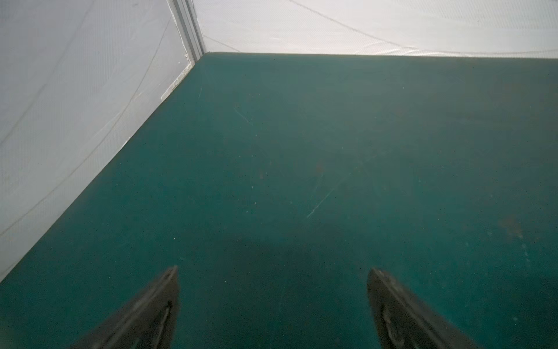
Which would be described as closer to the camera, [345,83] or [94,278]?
[94,278]

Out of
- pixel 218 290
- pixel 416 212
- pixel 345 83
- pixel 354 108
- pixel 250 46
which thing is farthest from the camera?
pixel 250 46

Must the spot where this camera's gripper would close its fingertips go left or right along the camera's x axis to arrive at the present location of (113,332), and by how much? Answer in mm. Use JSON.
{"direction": "left", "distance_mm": 50}

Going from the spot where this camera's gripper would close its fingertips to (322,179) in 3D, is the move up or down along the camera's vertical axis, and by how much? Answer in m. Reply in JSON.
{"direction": "up", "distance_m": 0.042}

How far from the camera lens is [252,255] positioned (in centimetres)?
15.7

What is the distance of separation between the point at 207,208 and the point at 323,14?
0.36 meters

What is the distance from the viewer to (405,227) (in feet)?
0.53

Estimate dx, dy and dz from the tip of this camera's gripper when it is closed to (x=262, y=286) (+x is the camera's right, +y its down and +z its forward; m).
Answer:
(-0.010, 0.030, 0.048)

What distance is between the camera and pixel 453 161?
0.644ft

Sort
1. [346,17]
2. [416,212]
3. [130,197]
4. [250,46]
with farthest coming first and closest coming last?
[250,46]
[346,17]
[130,197]
[416,212]

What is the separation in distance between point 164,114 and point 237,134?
13.6cm

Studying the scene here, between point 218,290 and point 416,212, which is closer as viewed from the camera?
point 218,290

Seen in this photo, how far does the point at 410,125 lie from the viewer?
23.2 cm

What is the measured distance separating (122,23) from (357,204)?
0.40 m

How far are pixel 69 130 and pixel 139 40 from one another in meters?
0.18

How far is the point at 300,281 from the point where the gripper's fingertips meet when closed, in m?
0.06

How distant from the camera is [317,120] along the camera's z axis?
0.827 feet

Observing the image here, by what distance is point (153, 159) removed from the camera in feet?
0.78

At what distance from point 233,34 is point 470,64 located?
16.59 inches

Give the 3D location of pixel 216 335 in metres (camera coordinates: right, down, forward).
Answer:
(-0.039, 0.102, 0.129)

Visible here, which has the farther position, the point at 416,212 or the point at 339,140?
the point at 339,140

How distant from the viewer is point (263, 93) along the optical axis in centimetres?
30.2

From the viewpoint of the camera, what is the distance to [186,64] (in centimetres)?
41.0

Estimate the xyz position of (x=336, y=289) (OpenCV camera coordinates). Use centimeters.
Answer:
(4.2, 7.9, 13.8)

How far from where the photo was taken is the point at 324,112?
0.852 feet

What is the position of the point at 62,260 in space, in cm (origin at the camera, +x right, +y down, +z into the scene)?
(-18.6, 7.3, 16.9)

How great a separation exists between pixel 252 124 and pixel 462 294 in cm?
24.4
